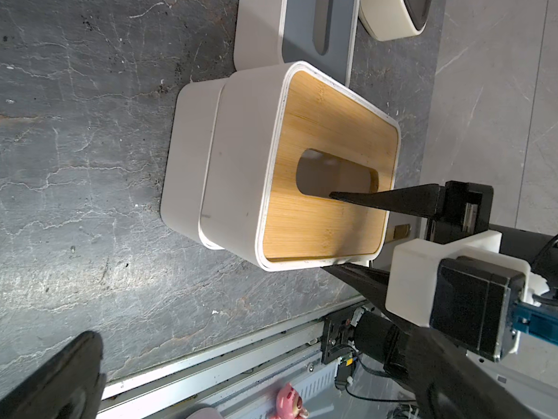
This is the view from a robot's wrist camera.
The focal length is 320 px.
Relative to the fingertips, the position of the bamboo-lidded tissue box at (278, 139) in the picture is higher.
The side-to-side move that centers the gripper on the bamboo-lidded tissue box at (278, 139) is 0.013 m right.
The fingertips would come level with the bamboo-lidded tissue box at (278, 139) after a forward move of 0.112 m.
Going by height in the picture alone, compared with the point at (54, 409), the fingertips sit higher.
